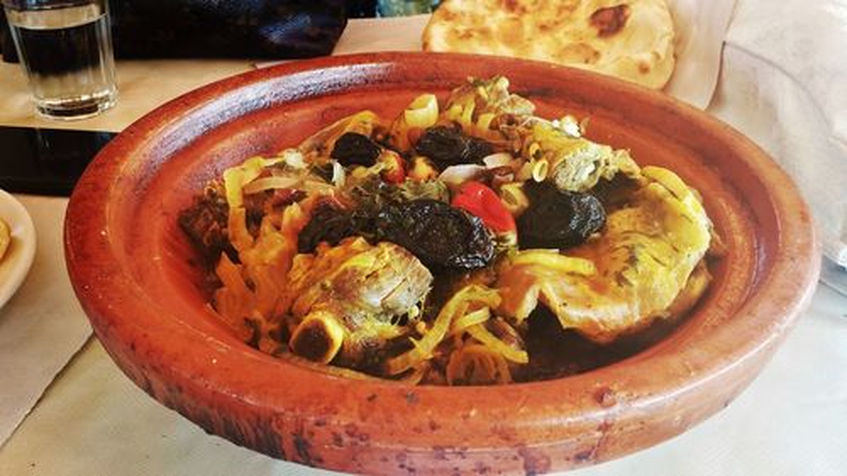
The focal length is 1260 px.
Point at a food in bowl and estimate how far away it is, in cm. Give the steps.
Pixel: (449, 244)
Edge pixels: (200, 244), (714, 239)
Size in pixels = sqrt((714 - 200)**2 + (244 - 239)**2) = 514 px
True size ~ 19.7 cm
Distance from the camera = focal length * true size / size in pixels = 1260 * 19.7 / 514 = 48.3 cm
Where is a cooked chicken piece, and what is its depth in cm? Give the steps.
Pixel: (619, 265)
Edge pixels: (512, 317), (710, 222)
Size in pixels = sqrt((710 - 512)**2 + (317 - 222)**2) = 220 px
True size ~ 8.3 cm
Distance from the camera = focal length * true size / size in pixels = 1260 * 8.3 / 220 = 47.5 cm
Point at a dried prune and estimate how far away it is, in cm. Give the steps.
Pixel: (436, 234)
Edge pixels: (376, 214), (493, 253)
Size in pixels = sqrt((493 - 376)**2 + (253 - 214)**2) = 123 px
True size ~ 4.6 cm
Distance from the camera = focal length * true size / size in pixels = 1260 * 4.6 / 123 = 47.1 cm
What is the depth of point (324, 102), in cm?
60.3
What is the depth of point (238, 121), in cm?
57.7
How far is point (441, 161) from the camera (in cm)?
53.4
